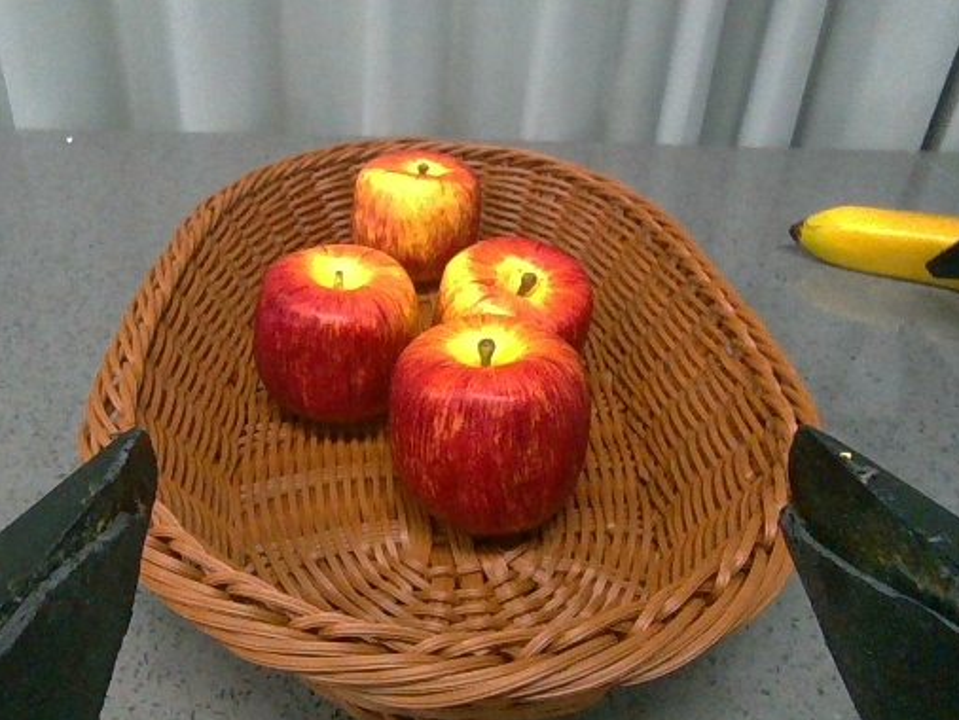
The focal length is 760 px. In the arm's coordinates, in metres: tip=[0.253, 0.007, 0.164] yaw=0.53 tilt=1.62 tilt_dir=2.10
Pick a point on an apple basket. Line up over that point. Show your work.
Apple basket: at (289, 546)
Going straight down, the gripper lands: below the image
Offset right in the image ≈ -0.041 m
Offset up in the image ≈ 0.108 m
Image right, in the arm's axes = (cos(yaw), sin(yaw)) = (cos(0.53), sin(0.53)) = (0.863, 0.506)
Image up, in the arm's axes = (-sin(yaw), cos(yaw)) = (-0.506, 0.863)
Move = offset right · image right + offset up · image up = -0.041 · (0.863, 0.506) + 0.108 · (-0.506, 0.863) = (-0.090, 0.072) m
New position = tip + move = (0.253, 0.007) + (-0.090, 0.072) = (0.163, 0.079) m
Distance to move = √((-0.090)² + 0.072²) = 0.115 m
Lined up before moving (within 0.02 m)? 0.115 ≥ 0.02, so no
